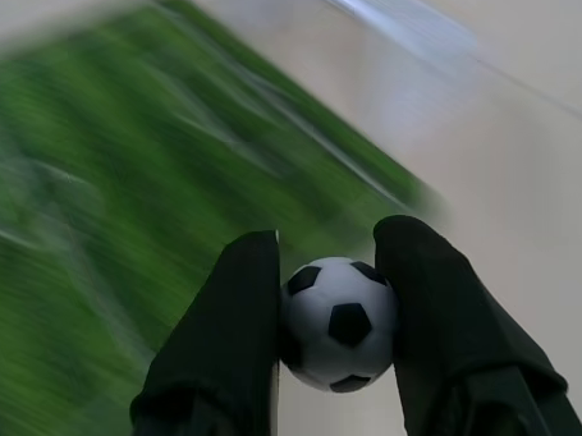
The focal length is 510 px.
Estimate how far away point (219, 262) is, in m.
0.081
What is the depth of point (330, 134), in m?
0.221
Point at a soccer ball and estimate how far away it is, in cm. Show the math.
Pixel: (337, 324)
Endpoints: (338, 257), (338, 391)
Apparent size = 391 − 257 = 134 px
Physical size ≈ 2.1 cm
Depth = focal length × physical size ÷ apparent size = 510 × 2.1 ÷ 134 = 8.0 cm
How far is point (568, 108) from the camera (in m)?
0.251
